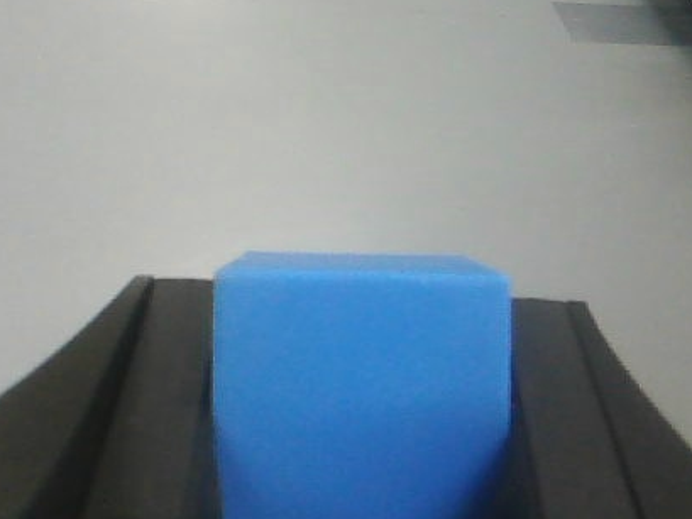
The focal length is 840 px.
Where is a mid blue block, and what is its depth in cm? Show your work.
Pixel: (362, 367)
Opposite edges: (215, 414), (508, 414)
Apparent size = 508 - 215 = 293 px
Physical size ~ 3.4 cm
Depth = focal length * physical size / apparent size = 840 * 3.4 / 293 = 9.7 cm
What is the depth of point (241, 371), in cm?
9.6
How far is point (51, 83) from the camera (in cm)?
149.1
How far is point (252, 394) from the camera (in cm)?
9.6
